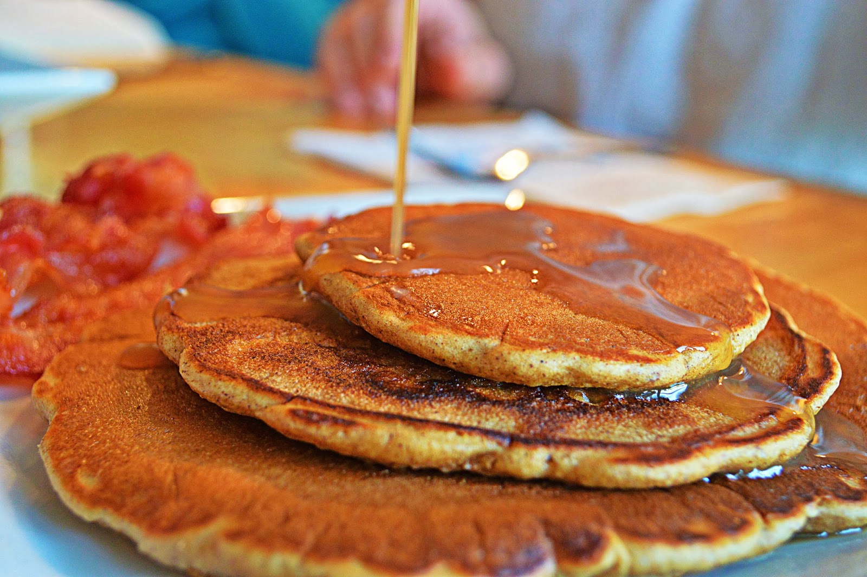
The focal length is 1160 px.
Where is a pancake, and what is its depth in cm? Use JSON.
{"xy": [479, 413], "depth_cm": 21.7}
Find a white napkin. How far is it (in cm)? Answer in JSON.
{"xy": [549, 168], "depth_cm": 49.8}
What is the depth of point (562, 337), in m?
0.22
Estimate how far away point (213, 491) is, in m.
0.21
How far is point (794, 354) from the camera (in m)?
0.25
